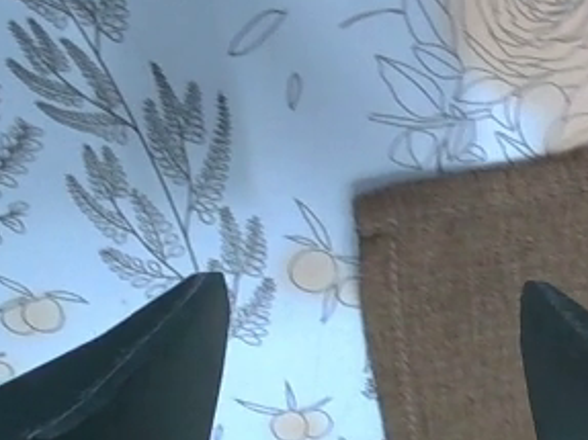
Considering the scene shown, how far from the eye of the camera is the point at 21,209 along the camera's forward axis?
16.9cm

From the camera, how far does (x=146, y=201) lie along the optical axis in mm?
169

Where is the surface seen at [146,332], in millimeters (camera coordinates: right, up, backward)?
(-20, -16, -116)

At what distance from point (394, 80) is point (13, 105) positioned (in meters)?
0.07

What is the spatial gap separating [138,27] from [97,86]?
0.01 meters

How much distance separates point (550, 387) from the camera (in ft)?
0.39

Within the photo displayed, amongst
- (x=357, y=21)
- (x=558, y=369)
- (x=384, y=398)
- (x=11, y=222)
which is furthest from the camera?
(x=384, y=398)

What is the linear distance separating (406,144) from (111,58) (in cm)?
6.0

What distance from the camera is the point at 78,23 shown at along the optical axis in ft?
0.49

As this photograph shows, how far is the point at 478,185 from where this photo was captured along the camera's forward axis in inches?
6.62

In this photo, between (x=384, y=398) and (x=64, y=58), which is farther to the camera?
(x=384, y=398)

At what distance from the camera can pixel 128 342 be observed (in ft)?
0.36

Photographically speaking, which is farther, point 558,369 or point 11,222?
point 11,222

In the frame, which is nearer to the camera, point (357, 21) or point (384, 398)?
point (357, 21)

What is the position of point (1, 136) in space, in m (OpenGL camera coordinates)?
(-0.056, 0.016, -0.161)

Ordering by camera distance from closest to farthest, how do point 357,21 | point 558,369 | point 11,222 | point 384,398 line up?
point 558,369, point 357,21, point 11,222, point 384,398

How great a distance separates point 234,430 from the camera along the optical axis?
20.3 centimetres

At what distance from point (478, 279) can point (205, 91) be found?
74mm

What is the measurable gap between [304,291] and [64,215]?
0.05 meters

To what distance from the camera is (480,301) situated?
0.606 feet

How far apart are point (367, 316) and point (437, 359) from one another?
0.02 m

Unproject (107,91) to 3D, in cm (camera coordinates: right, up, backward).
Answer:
(-3.5, 2.5, -15.7)

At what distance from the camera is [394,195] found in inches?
6.66
